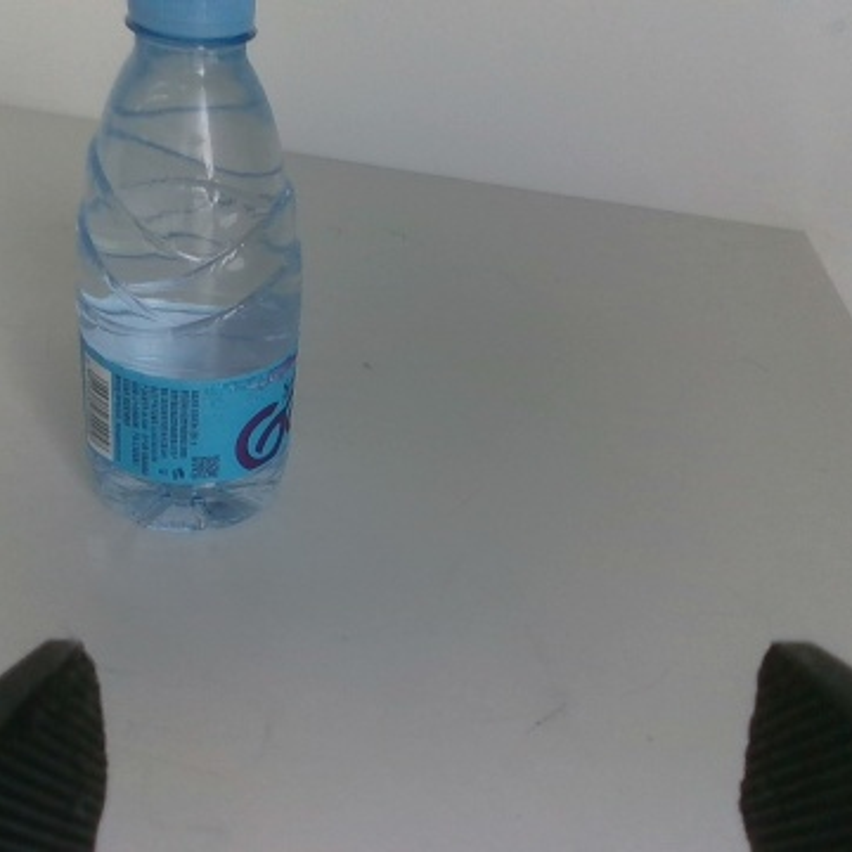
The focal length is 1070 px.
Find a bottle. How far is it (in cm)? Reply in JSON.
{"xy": [190, 252], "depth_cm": 29.3}
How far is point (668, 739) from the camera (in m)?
0.301
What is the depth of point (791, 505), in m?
0.409
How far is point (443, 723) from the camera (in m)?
0.295
